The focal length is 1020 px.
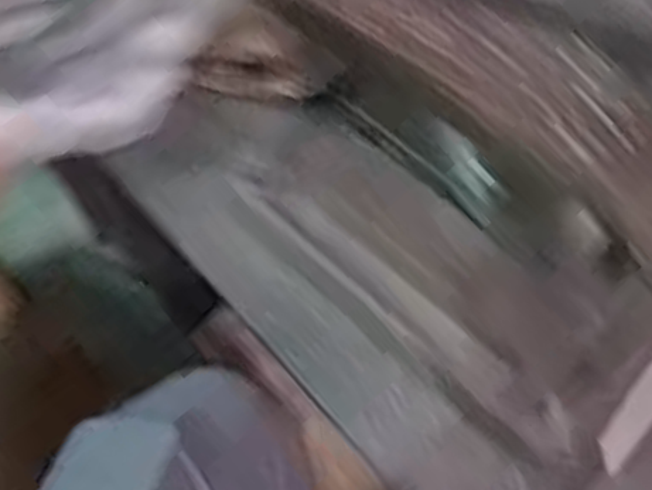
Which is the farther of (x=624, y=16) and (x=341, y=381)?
(x=341, y=381)

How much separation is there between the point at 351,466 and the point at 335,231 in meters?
0.392

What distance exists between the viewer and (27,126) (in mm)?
464

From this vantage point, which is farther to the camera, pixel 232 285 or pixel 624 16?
pixel 232 285

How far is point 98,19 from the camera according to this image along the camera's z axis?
1.461 ft

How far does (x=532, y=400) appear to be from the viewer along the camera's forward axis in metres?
0.661

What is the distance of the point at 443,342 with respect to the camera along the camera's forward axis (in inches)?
28.57

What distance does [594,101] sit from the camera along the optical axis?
43.7 centimetres

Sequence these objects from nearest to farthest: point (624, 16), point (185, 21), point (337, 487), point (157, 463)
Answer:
point (624, 16), point (185, 21), point (157, 463), point (337, 487)

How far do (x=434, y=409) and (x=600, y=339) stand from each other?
13.0cm

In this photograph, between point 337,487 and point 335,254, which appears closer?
point 335,254

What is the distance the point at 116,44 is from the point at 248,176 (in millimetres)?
295

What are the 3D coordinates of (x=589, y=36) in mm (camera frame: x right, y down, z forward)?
(114, -90, 428)

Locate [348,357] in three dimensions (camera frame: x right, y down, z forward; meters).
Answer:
(0.017, 0.081, 0.741)

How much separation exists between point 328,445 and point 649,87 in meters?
0.715

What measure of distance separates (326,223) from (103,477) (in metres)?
0.231

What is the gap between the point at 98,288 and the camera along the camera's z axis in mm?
1251

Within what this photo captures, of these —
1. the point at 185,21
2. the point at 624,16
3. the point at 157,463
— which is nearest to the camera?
the point at 624,16

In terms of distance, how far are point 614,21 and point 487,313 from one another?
32.7 cm

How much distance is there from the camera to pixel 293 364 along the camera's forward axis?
29.45 inches

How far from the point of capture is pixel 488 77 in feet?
1.499

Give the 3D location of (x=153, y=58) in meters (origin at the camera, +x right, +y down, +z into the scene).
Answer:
(-0.080, -0.086, 0.474)

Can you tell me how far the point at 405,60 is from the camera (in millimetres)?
473
